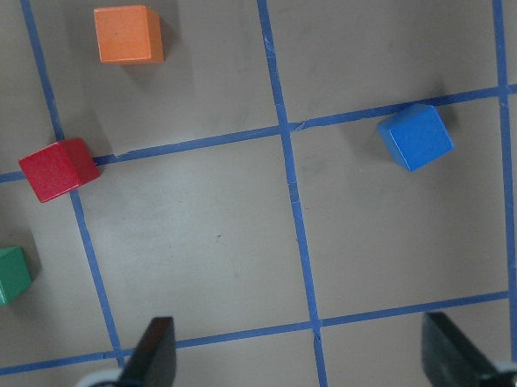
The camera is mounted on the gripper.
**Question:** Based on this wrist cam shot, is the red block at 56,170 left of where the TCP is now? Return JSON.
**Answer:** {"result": true}

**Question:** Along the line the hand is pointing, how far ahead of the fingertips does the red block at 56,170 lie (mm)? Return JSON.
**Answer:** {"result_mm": 250}

